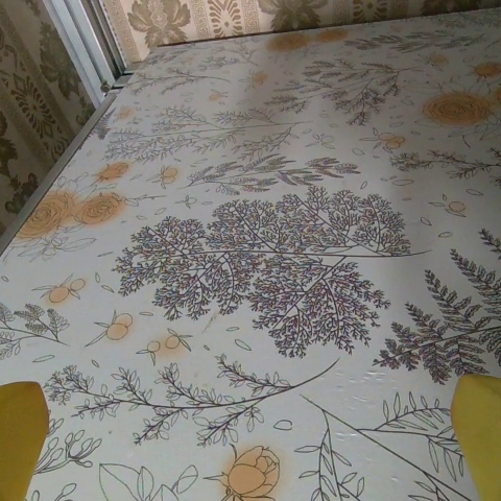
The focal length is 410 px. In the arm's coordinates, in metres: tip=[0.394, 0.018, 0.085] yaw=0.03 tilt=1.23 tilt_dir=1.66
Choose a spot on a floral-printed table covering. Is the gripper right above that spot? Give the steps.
Floral-printed table covering: at (305, 229)
Going straight down, the gripper lands at: (281, 482)
Error right in the picture: about 0.022 m
Error up in the picture: about 0.119 m
Picture right, in the arm's axes = (cos(yaw), sin(yaw)) = (cos(0.03), sin(0.03)) = (1.000, 0.030)
Picture up, in the arm's axes = (-sin(yaw), cos(yaw)) = (-0.030, 1.000)
Move = error right * picture right + error up * picture up = 0.022 * (1.000, 0.030) + 0.119 * (-0.030, 1.000) = (0.018, 0.120) m
New position = tip + move = (0.394, 0.018) + (0.018, 0.120) = (0.412, 0.138) m
Length of the move = sqrt(0.018^2 + 0.120^2) = 0.121 m
Lined up (within 0.02 m)? 0.121 >= 0.02, so no
